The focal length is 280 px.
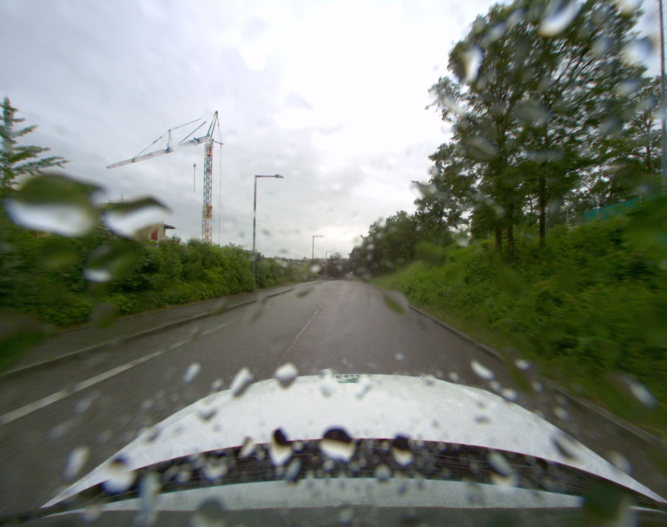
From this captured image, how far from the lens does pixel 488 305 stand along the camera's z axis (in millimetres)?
6374

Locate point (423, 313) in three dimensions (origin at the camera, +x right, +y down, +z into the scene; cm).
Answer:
(301, 165, 913)

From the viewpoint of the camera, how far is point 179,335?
23.2 feet

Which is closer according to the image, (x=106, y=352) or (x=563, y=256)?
(x=106, y=352)

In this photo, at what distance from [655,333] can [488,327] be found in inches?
135

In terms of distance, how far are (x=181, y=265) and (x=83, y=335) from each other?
6.66m

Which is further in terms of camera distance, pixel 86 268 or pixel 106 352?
pixel 86 268

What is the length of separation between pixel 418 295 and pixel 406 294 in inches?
116

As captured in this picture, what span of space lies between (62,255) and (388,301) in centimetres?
1125

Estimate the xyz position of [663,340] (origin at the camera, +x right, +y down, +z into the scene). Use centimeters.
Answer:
(332, 77, 266)

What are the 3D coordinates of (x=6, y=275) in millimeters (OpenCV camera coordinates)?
(-6513, 241, 5861)

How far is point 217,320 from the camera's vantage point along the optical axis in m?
9.04

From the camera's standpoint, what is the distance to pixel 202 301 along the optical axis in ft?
42.4

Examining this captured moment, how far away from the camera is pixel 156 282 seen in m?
9.90

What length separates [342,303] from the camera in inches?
524

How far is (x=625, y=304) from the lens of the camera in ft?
11.0

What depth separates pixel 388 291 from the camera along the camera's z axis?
18740mm

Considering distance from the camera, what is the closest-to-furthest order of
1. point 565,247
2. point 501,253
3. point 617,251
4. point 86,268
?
point 617,251, point 565,247, point 86,268, point 501,253

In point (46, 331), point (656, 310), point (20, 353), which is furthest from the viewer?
point (46, 331)

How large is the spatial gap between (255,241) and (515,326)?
687 inches

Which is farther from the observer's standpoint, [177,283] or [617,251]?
[177,283]

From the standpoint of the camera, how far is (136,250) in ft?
33.9

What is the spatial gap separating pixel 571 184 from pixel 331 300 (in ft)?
34.3
